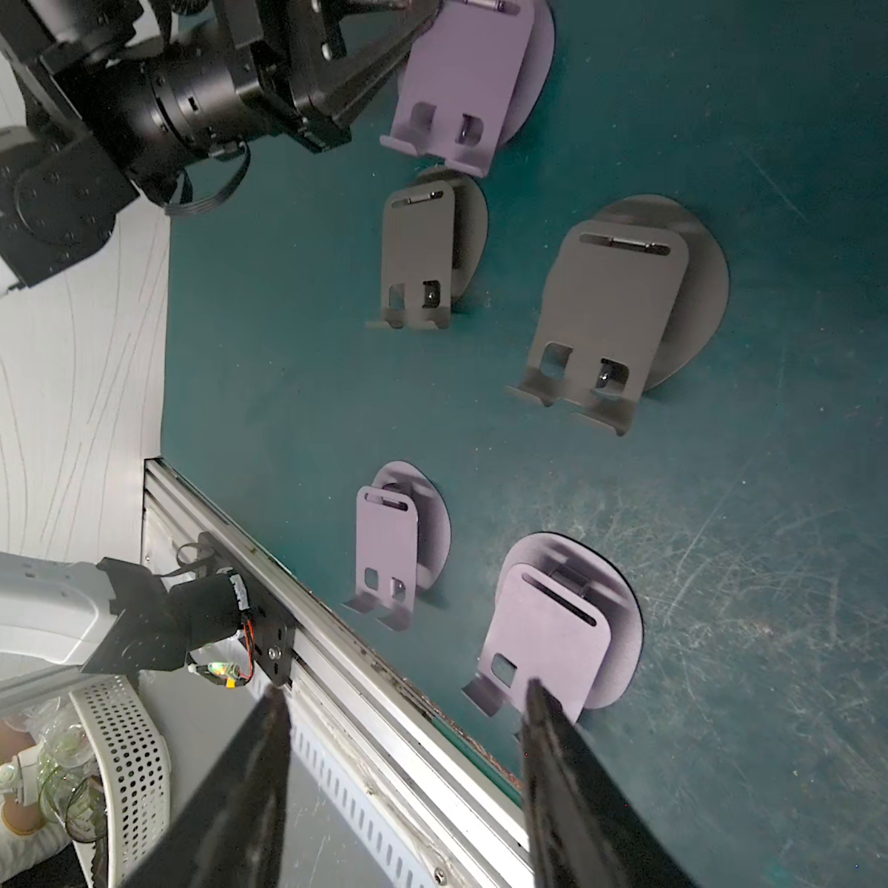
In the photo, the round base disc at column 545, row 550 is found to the right of the gripper.
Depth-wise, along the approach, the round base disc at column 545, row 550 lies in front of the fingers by 16.2 centimetres.
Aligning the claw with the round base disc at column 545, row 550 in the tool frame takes 7.7 centimetres to the right and 9.2 centimetres down.
